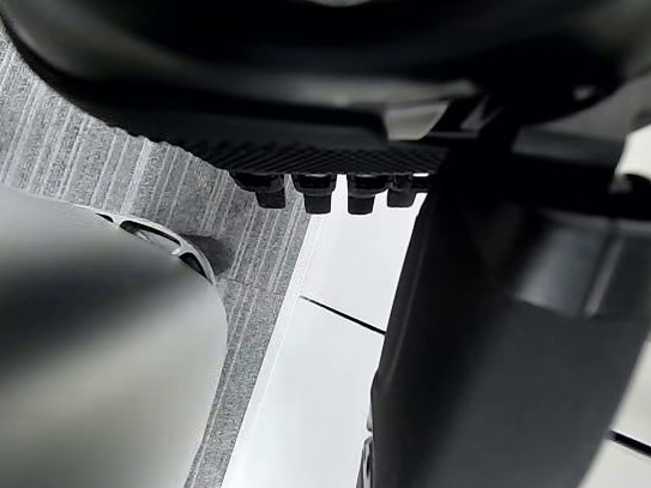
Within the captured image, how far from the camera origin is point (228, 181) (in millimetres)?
621

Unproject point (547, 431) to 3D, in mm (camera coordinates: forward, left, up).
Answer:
(47, -31, -26)

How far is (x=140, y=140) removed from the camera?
1.923 feet

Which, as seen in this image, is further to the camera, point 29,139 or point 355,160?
point 29,139

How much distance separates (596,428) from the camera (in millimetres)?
47

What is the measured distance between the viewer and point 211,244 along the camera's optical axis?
0.613 metres

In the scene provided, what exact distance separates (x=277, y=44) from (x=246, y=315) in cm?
61.7

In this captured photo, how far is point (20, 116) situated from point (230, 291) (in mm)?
390

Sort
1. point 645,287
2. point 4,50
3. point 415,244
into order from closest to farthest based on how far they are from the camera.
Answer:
1. point 645,287
2. point 415,244
3. point 4,50

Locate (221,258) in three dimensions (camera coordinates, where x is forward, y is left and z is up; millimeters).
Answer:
(618, 176, -25)

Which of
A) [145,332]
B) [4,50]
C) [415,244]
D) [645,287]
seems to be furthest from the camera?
[4,50]

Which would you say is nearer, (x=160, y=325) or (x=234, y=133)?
(x=234, y=133)

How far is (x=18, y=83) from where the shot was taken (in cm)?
54.4

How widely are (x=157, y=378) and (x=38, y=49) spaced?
0.519 ft

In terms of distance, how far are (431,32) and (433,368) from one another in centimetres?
4.5

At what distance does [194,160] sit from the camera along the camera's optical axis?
0.607m

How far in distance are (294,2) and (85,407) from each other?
153mm

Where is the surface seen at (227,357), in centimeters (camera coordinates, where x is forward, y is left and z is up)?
(62.2, 17.0, -19.9)

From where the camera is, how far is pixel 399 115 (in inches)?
2.13

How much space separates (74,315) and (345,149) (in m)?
0.154

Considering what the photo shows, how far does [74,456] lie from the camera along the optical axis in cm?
12.1

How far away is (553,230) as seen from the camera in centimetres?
4.0

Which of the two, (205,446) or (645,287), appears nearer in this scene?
(645,287)
